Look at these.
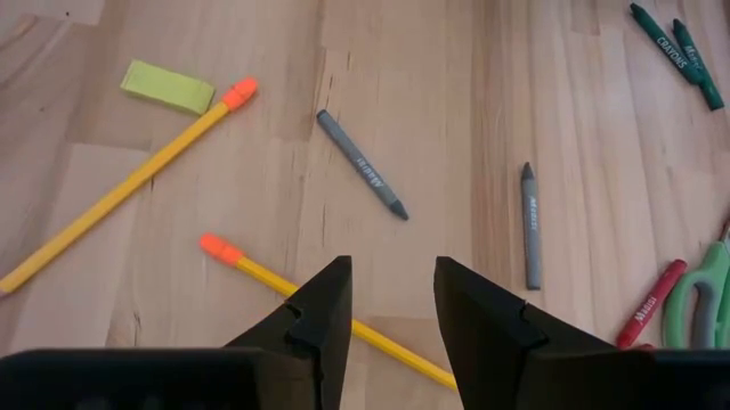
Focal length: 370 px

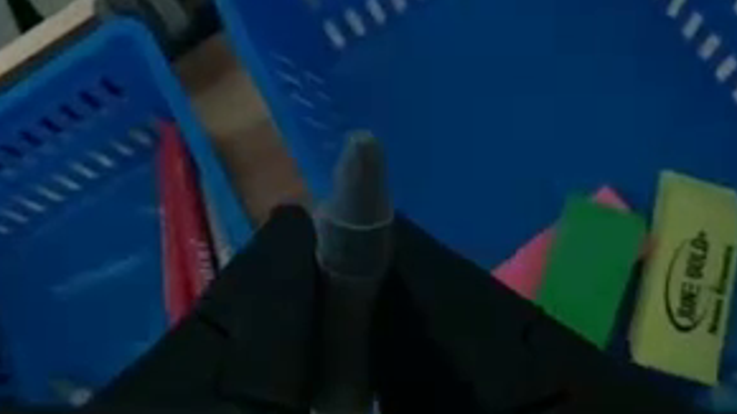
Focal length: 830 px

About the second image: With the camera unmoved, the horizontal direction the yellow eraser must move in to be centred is left.
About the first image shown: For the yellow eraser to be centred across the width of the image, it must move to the right.
